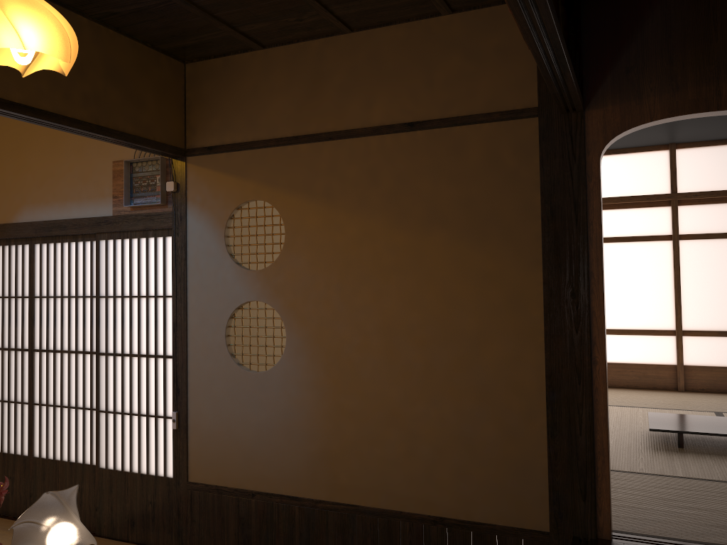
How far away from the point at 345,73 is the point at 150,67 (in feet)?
3.79

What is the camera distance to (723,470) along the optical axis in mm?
3903

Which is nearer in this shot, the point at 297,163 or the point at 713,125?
the point at 297,163

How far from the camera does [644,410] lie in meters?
5.65

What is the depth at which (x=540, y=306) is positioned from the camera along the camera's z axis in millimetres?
3051

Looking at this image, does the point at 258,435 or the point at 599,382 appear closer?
the point at 599,382

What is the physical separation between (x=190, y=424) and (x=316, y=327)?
107 centimetres

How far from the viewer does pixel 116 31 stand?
3429 mm

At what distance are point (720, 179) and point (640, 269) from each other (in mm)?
1920

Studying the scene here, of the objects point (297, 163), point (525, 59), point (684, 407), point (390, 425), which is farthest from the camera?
point (684, 407)

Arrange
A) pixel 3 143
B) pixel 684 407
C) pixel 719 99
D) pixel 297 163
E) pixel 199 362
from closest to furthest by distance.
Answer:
pixel 719 99 → pixel 297 163 → pixel 199 362 → pixel 3 143 → pixel 684 407

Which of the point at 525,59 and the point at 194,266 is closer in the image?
the point at 525,59

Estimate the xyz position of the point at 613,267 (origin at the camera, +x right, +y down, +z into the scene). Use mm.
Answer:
(4266, 220, 10728)

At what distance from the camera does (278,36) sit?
357 cm

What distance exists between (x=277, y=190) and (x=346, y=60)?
0.83m

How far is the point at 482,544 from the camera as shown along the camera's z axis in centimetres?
312

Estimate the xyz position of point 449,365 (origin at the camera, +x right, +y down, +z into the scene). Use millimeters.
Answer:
(442, 571, 3223)

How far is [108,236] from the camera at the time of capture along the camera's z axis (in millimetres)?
4194

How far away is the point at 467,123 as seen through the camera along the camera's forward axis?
10.5 feet

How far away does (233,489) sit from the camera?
371cm

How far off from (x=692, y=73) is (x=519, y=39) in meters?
0.81

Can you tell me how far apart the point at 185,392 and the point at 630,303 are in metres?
8.73

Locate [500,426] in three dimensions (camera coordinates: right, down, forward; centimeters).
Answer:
(68, 85, 311)
